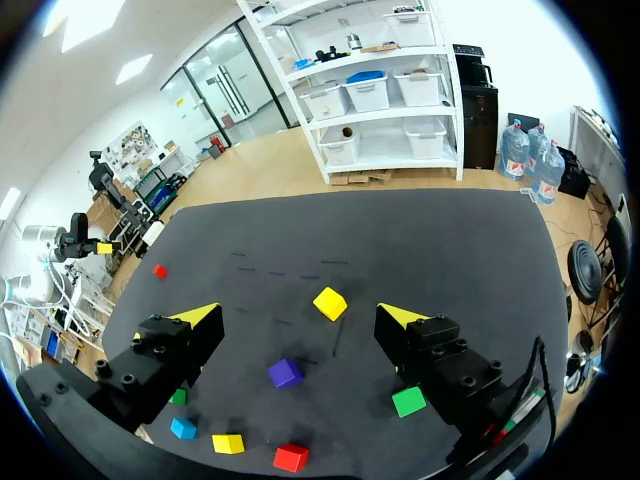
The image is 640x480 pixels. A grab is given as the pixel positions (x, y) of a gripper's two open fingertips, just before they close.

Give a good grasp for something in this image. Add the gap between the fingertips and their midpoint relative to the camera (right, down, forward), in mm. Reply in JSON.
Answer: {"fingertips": [[319, 321], [345, 293]], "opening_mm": 53, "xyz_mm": [36, 104, 282]}

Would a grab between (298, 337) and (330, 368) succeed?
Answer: No

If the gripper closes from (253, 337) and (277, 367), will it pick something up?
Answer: No

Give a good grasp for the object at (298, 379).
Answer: [[276, 358], [304, 393]]

